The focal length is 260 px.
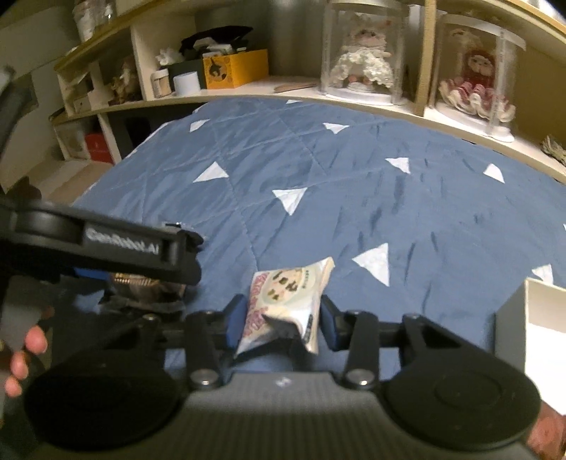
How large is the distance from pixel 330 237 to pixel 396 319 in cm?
9.0

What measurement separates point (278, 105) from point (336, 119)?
0.377ft

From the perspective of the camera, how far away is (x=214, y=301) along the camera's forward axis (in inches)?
7.65

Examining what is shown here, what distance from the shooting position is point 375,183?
0.892 feet

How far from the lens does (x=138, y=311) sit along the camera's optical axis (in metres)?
0.174

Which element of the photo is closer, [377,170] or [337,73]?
[377,170]

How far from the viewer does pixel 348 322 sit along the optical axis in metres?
0.097

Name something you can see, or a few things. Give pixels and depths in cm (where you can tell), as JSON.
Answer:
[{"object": "pale snack pouch", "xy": [287, 301], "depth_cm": 12.9}, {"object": "white box", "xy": [531, 318]}]

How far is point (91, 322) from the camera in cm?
17.2

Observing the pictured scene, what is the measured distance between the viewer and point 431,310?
7.04 inches

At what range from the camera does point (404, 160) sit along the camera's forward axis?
11.85 inches

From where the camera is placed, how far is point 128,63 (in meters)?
0.619

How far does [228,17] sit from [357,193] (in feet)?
2.638

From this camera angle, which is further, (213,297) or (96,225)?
(213,297)

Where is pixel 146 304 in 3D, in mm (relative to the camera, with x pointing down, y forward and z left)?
(47, 171, 100)

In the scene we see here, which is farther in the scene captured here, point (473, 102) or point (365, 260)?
point (473, 102)

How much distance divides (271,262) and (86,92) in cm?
119.3

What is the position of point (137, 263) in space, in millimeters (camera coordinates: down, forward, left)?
(10, 96, 60)
